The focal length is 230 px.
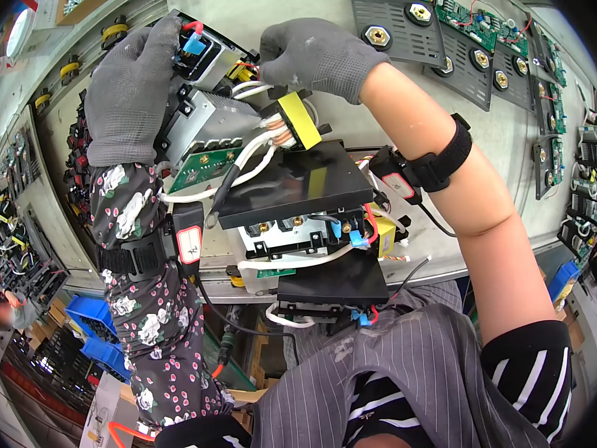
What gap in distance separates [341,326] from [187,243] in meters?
0.294

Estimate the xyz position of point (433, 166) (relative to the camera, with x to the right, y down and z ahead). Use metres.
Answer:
(0.116, -0.049, 0.168)

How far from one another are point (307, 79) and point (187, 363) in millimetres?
267

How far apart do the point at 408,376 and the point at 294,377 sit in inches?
4.92

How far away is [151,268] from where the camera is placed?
6.24 inches

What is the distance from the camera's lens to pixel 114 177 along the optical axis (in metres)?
0.117

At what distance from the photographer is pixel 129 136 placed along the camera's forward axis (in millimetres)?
118

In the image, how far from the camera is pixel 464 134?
5.95 inches

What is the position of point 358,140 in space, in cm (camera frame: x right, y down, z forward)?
(8.2, -11.3, 29.0)

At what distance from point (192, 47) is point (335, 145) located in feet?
0.704

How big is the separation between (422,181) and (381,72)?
10.1 cm

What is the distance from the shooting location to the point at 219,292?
0.470m

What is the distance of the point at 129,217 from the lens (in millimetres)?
133

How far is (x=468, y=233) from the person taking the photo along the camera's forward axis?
0.626 ft

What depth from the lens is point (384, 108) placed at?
6.14 inches

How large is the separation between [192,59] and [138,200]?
0.112 m

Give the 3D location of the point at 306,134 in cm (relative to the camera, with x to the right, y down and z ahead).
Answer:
(1.0, -9.5, 23.3)

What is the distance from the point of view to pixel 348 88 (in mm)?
152
